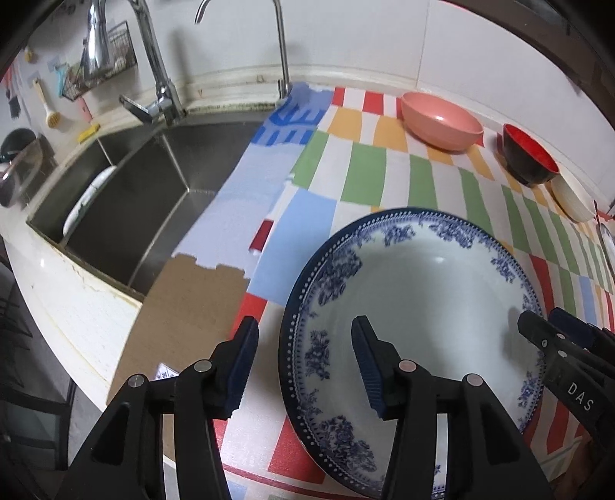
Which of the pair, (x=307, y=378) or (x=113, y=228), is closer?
(x=307, y=378)

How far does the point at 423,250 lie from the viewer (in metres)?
0.160

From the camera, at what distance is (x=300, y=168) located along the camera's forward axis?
0.218 metres

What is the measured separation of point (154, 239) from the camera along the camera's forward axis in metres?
0.445

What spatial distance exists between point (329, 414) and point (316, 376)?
0.022 metres

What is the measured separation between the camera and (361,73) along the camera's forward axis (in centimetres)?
30.7

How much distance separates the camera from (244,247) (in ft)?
0.605

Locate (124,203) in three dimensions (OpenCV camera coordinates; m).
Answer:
(-0.346, -0.111, 0.346)

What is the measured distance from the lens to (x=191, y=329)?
0.152m

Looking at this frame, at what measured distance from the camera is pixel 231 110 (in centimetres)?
36.3

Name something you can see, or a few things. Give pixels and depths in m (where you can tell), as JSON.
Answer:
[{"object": "white dish", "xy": [83, 199]}, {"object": "large blue-and-white floral plate", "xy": [419, 300], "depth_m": 0.147}, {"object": "steel sink", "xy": [127, 192], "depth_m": 0.346}, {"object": "brown cardboard sheet", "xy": [181, 319], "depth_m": 0.156}]

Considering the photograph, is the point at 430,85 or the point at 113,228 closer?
the point at 430,85

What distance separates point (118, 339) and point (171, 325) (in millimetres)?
60

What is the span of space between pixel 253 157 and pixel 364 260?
19.3 cm

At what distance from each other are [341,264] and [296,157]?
15.4cm

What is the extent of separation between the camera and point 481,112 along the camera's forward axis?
0.273m

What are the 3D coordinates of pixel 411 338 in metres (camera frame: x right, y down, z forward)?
(0.069, 0.050, 0.136)

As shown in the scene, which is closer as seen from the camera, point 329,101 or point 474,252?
point 474,252
